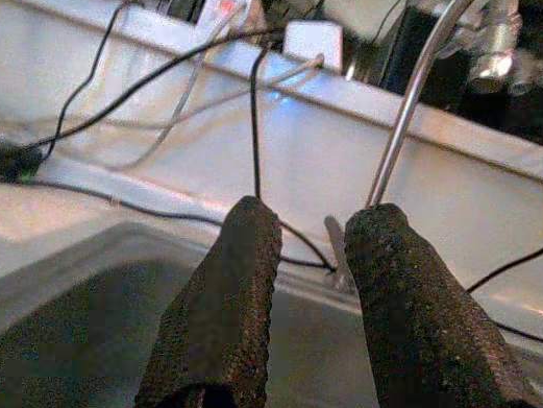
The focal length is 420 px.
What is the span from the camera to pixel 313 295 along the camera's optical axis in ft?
1.461

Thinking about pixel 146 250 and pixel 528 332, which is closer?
pixel 146 250

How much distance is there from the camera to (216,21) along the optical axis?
51.5 centimetres

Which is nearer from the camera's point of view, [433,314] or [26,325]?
[433,314]

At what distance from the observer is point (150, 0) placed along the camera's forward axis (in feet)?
1.634

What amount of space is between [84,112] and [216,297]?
508mm

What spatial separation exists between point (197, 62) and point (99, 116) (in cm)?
12.3

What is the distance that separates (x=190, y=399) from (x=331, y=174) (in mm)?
469

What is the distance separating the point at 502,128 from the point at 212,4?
394 mm

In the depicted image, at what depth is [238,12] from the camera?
1.569 ft

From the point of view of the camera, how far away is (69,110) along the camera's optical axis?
1.669ft

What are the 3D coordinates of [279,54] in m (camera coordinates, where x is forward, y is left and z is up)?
(0.470, -0.010, 0.170)

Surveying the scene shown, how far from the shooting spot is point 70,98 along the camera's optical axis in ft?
1.649

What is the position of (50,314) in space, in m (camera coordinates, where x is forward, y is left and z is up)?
(0.283, 0.145, -0.073)

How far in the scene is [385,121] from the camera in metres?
0.489

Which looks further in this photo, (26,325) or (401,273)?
(26,325)

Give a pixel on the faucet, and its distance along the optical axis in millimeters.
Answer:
(415, 82), 427 millimeters

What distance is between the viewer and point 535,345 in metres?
0.502
